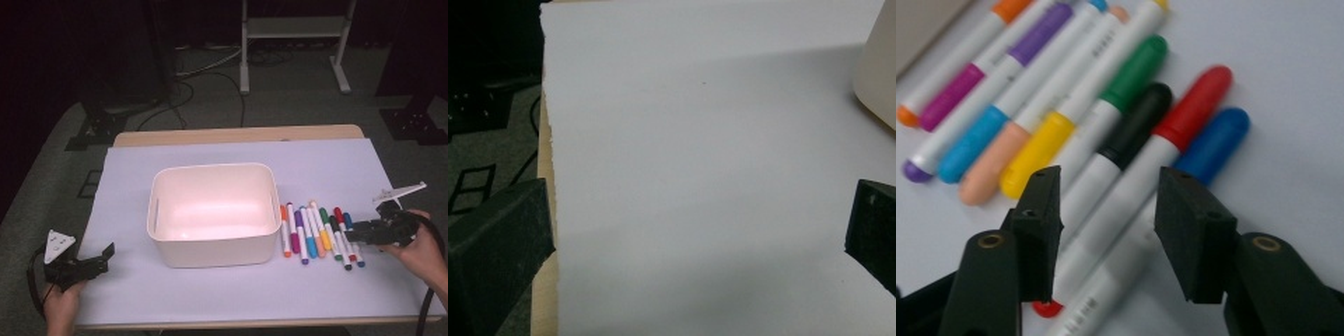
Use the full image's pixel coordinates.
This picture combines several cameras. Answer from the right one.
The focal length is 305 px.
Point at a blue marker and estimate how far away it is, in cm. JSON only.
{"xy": [1215, 140], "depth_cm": 13.2}
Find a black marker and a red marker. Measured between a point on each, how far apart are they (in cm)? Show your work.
Black marker: at (1137, 126), depth ≈ 14.3 cm
Red marker: at (1192, 111), depth ≈ 13.9 cm
Offset in the image plane ≈ 2.5 cm
Depth offset = 14.3 - 13.9 = 0.4 cm
Total distance = √(offset in the image plane² + depth offset²) = √(2.5² + 0.4²) = 2.5 cm
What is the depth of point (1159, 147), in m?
0.136
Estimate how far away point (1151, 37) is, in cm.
16.0
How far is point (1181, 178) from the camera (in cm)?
8.9
